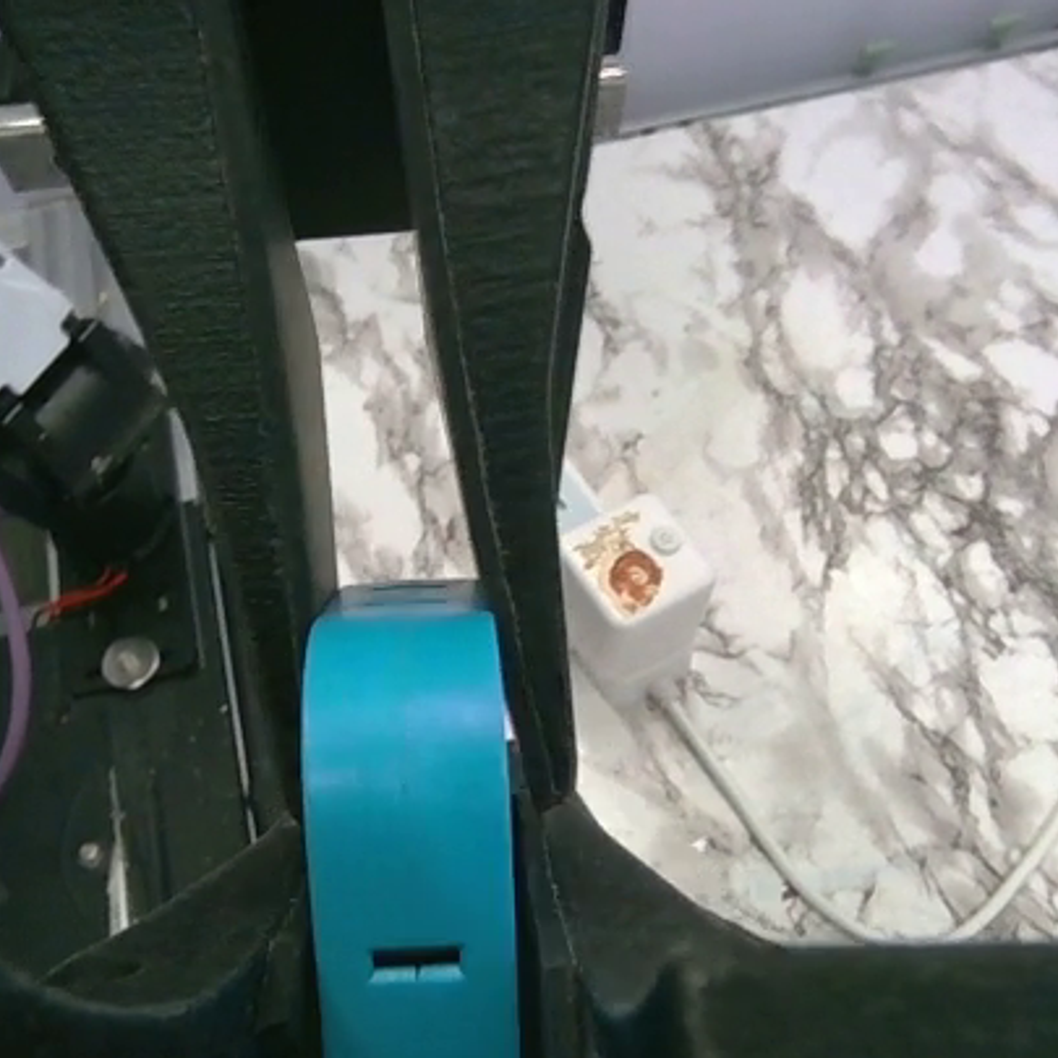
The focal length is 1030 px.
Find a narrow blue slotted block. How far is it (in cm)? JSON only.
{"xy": [403, 706], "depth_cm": 8.2}
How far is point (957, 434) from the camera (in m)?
0.578
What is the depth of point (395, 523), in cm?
57.3
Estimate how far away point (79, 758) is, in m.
0.518
